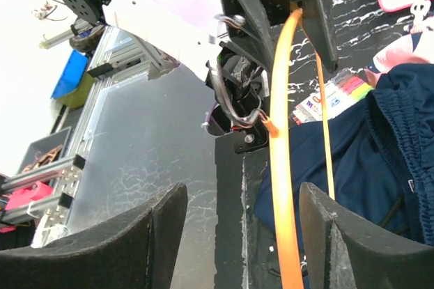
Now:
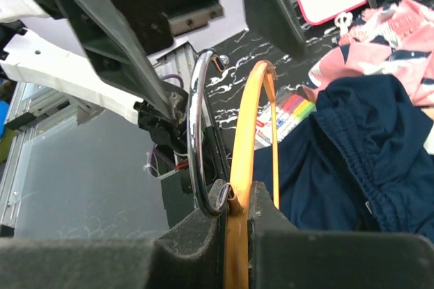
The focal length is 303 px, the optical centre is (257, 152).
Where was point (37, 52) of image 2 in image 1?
[134, 2]
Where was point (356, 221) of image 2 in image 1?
[396, 198]
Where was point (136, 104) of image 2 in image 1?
[208, 62]
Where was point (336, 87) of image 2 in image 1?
[400, 71]
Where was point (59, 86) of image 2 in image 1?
[146, 36]
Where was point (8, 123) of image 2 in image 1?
[90, 70]
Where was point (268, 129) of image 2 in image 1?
[324, 105]
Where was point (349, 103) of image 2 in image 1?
[410, 87]
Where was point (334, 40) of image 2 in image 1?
[405, 28]
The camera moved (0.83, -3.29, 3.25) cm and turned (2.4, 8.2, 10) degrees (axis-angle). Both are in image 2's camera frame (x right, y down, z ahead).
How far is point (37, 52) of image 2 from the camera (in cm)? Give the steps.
Same point in image 1: (134, 2)
Lens distortion: small
Corrected for the turn = (134, 2) rotated by (-2.4, -8.2, -10) degrees = (58, 35)
Shift in x = 58 - 37 = 21 px
Pixels from centre = 58 - 257 = -199 px
Depth = (focal length * move right - pixels from centre * move ahead) / shift = (303 * 0.83 - (-199) * 3.25) / 21 = (251.49 - (-646.75)) / 21 = 898.24 / 21 = 42.8 cm
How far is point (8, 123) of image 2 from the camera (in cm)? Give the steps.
Same point in image 1: (90, 70)
Lens distortion: too large to triangulate
Depth by eye ~ 86.2 cm
